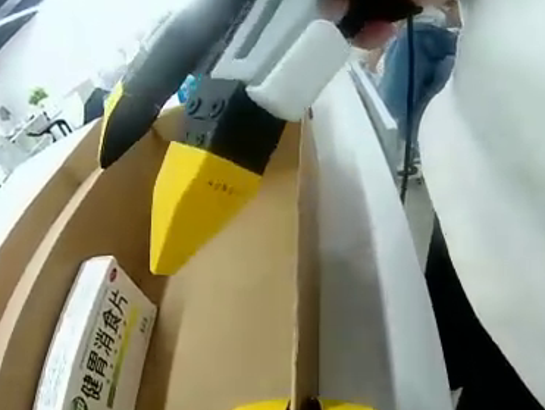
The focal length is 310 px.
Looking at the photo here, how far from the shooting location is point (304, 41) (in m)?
0.084

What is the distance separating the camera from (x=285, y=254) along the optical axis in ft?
0.745

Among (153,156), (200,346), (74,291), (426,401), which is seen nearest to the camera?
(426,401)

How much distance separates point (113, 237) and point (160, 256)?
144 mm

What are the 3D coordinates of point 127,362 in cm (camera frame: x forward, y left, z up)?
(16.7, 9.7, -9.6)

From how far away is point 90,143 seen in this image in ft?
1.029

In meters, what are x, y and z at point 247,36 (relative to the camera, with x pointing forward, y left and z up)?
(0.090, 0.009, 0.055)

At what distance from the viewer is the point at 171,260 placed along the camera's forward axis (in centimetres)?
10.2

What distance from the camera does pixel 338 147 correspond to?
32.7 cm

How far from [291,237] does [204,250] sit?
0.073 m

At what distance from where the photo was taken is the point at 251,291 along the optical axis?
0.209 m

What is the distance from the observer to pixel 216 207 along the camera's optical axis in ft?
0.321

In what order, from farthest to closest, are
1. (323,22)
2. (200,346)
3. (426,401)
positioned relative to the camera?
(200,346) → (426,401) → (323,22)

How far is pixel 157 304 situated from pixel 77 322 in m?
0.084

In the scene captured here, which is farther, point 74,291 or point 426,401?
point 74,291

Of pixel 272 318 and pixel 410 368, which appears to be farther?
pixel 272 318

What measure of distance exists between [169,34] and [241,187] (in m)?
0.093

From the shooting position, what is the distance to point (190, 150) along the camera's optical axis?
0.093m

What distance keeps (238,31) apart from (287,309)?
0.161 meters

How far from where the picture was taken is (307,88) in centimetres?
9.2

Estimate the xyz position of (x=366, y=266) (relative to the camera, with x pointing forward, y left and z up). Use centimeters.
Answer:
(20.6, -6.5, -4.2)

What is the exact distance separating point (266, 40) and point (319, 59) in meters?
0.017

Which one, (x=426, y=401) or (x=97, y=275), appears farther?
(x=97, y=275)
